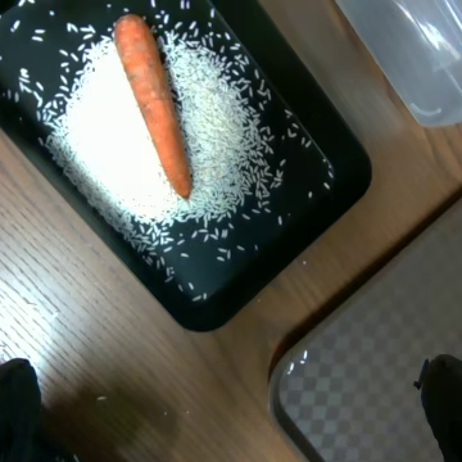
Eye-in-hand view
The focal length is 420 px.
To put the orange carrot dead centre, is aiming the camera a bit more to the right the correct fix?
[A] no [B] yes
A
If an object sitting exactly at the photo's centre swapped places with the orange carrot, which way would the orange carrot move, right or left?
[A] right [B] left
A
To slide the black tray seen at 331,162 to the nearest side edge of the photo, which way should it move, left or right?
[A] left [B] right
B
